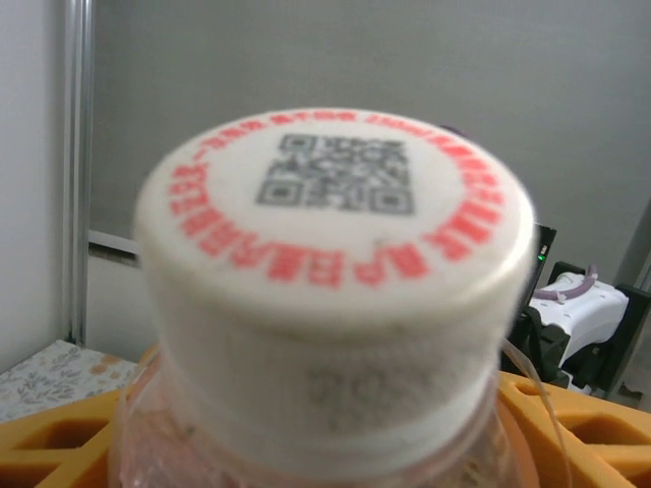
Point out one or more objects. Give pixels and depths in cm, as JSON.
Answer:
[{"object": "cap", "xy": [336, 234], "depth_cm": 5.3}]

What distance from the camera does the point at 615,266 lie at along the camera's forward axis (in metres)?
0.695

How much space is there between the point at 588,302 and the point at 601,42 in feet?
1.623

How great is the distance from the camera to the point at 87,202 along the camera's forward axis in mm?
816

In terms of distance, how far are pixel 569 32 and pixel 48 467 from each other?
2.592 ft

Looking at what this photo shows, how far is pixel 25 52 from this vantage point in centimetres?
68.3

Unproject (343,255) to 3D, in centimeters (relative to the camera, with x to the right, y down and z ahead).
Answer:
(0.3, 0.1, 5.1)

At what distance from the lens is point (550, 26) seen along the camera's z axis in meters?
0.619

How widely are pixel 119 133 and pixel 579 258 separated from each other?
89.9 centimetres

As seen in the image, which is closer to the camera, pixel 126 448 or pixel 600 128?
pixel 126 448

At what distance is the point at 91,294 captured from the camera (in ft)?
2.945

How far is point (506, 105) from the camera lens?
0.660 m

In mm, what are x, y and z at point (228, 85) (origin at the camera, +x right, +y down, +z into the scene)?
(-171, -291, 734)

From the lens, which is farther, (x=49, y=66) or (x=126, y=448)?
(x=49, y=66)

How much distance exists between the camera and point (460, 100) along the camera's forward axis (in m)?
0.670

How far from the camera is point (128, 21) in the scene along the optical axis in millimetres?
731

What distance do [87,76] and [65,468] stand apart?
0.860 metres

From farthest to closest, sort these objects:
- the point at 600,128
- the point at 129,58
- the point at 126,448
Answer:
the point at 129,58 > the point at 600,128 > the point at 126,448
